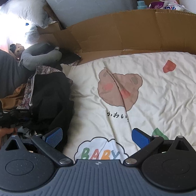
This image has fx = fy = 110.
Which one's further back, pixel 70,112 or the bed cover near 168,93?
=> pixel 70,112
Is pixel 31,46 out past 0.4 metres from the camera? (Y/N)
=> Y
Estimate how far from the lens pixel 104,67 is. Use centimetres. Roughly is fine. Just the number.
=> 50
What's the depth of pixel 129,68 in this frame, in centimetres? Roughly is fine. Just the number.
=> 45
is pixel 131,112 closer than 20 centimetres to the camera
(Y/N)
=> N
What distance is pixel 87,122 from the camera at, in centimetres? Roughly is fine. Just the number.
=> 39
